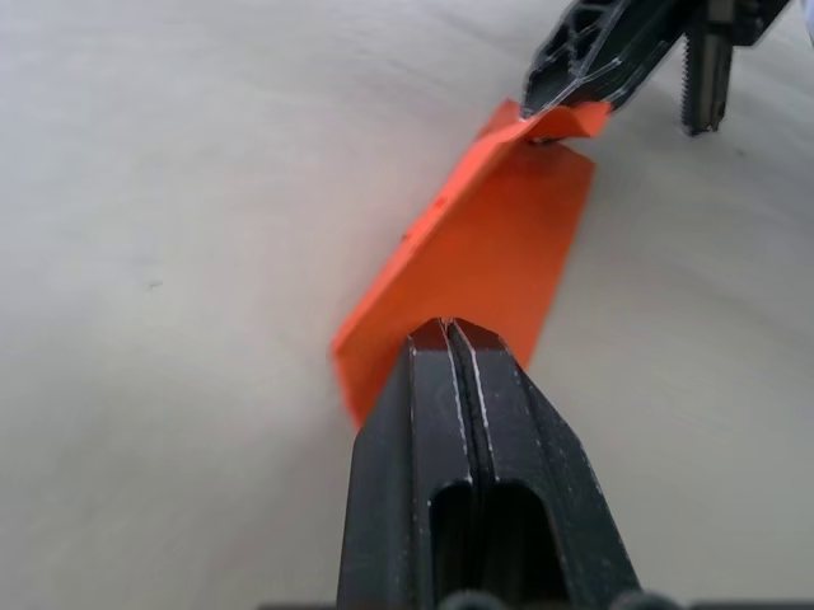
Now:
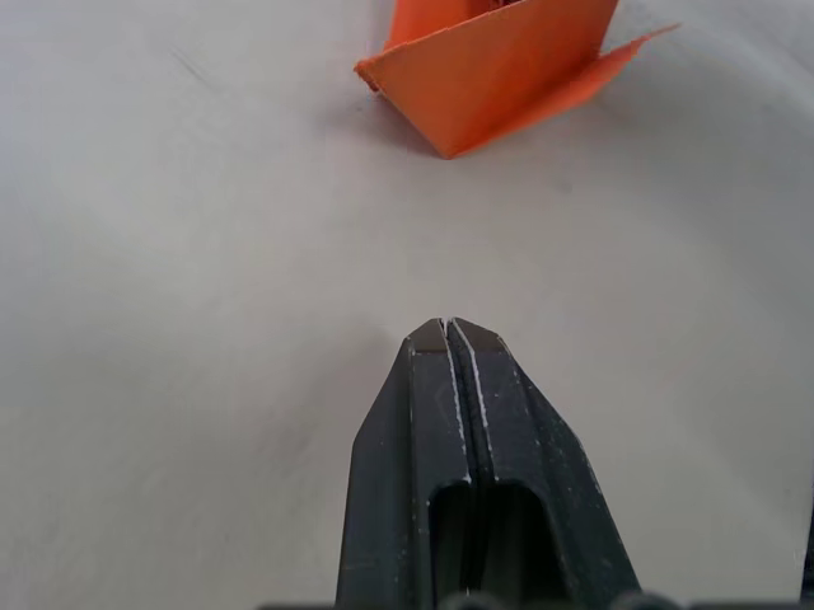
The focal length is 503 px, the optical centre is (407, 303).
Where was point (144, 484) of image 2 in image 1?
out of view
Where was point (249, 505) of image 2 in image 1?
out of view
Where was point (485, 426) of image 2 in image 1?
on the gripper
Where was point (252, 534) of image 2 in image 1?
out of view
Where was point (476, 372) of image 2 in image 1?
on the gripper
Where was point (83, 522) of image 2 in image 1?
out of view
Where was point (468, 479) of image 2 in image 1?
on the gripper
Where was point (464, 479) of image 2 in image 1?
on the gripper
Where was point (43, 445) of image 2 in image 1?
out of view
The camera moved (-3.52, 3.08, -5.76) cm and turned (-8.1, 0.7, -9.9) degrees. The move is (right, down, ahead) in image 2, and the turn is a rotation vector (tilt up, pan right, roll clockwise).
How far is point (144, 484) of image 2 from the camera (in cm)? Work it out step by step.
In image 1: out of view, so can't triangulate
Depth by eye ≈ 9.6 cm
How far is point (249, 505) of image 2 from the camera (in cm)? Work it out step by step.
In image 1: out of view, so can't triangulate
Depth by eye ≈ 9.9 cm
